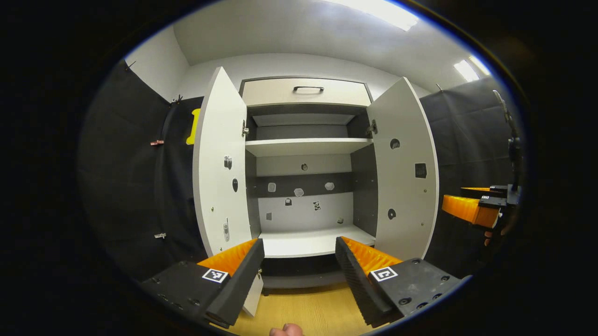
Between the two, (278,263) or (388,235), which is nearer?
(388,235)

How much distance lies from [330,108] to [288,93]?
180 mm

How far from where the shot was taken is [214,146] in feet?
0.893

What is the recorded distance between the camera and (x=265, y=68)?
4.287 ft

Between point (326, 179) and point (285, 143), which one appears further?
point (326, 179)

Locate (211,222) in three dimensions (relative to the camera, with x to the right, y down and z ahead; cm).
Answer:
(-16.3, 11.2, 23.1)

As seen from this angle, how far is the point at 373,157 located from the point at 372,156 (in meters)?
0.010

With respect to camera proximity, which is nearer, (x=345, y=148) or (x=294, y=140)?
(x=294, y=140)

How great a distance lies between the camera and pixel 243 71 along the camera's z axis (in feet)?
4.161

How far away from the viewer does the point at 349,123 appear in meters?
0.746

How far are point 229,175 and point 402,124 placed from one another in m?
0.472

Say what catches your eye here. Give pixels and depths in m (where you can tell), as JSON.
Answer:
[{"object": "shoe cabinet", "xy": [303, 178], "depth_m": 0.775}, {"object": "drawer", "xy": [306, 92], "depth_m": 0.510}, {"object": "wooden floor", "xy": [308, 312]}]

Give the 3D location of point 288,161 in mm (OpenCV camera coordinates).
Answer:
(-50, -52, 776)

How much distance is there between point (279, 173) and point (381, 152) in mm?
508

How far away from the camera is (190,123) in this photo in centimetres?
81.5

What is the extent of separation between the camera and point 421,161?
0.250m

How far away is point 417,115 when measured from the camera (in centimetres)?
23.5

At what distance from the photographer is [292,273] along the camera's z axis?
537 millimetres
